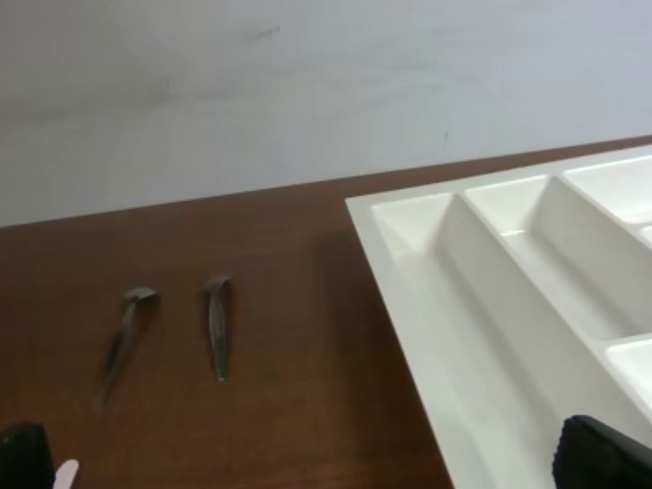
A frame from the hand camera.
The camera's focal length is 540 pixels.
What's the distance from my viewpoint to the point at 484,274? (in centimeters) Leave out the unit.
40.3
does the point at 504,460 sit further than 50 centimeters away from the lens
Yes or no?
no
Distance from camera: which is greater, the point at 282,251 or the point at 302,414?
point at 282,251
